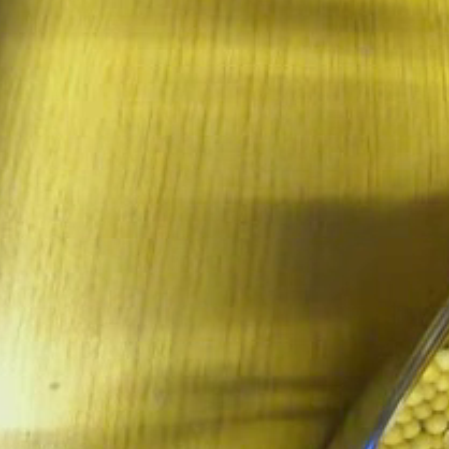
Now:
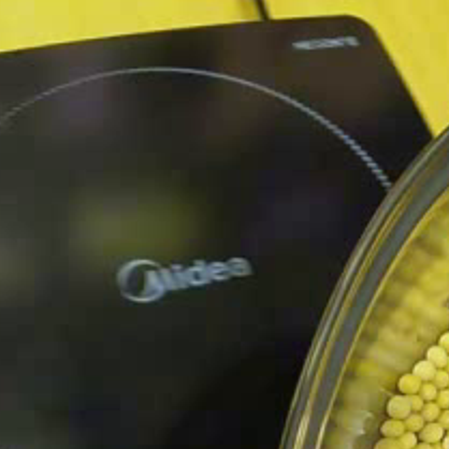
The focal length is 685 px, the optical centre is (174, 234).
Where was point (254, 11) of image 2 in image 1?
out of view
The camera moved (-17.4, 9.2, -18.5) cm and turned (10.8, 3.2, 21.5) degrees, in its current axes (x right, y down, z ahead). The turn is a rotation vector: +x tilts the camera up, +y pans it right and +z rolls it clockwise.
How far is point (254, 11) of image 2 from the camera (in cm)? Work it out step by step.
Match in image 1: out of view, so can't triangulate
Depth by eye ≈ 37.3 cm
